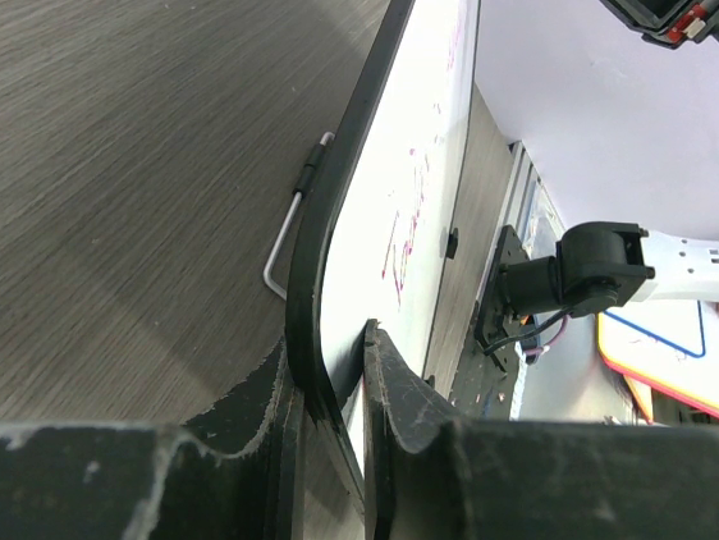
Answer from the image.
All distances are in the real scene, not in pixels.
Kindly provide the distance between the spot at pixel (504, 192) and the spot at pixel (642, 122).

23 centimetres

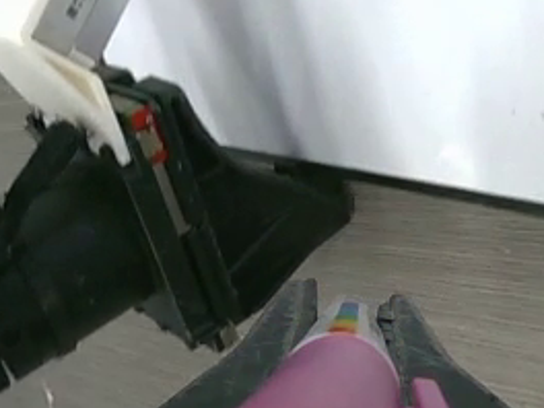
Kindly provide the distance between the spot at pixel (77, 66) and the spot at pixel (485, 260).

17 centimetres

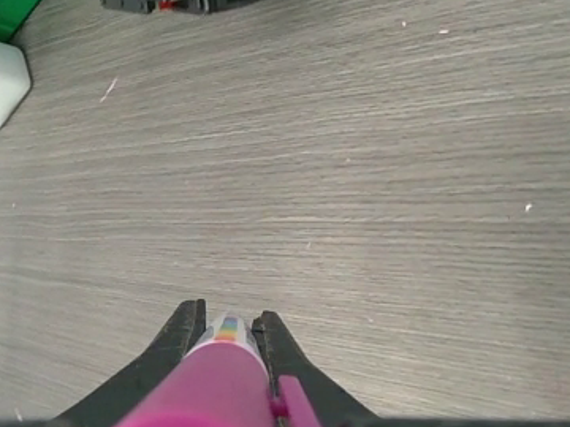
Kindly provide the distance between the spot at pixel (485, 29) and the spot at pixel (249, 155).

14 centimetres

